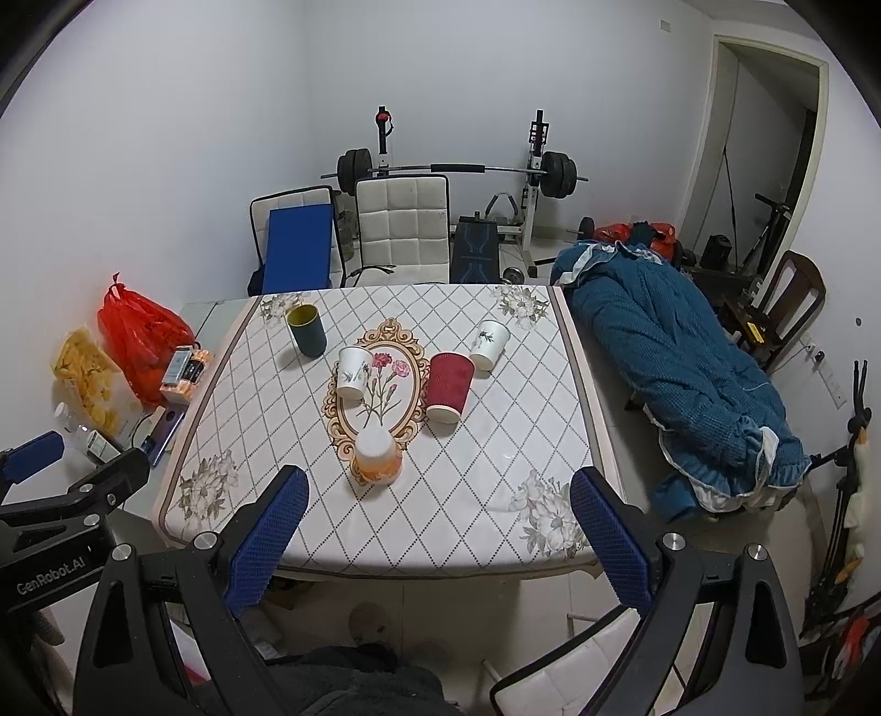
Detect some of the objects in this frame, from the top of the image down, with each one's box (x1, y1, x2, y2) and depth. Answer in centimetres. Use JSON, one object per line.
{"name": "barbell", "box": [321, 148, 589, 199], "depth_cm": 175.9}
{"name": "white cushioned chair", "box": [355, 175, 450, 285], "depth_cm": 138.6}
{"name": "white cushioned chair", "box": [250, 185, 346, 288], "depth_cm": 126.2}
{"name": "blue board", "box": [262, 204, 333, 294], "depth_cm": 127.6}
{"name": "red plastic bag", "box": [650, 223, 677, 263], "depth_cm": 201.7}
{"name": "red plastic bag", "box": [594, 224, 632, 243], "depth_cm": 213.6}
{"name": "blue quilted blanket", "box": [551, 242, 809, 519], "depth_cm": 81.1}
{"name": "dark green cup", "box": [286, 304, 327, 357], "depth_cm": 71.2}
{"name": "white paper cup", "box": [469, 320, 510, 371], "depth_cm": 67.8}
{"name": "white paper cup", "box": [336, 346, 373, 402], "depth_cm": 64.7}
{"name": "red paper cup", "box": [426, 352, 475, 424], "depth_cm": 61.3}
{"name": "orange and white cup", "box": [355, 424, 403, 485], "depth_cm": 49.3}

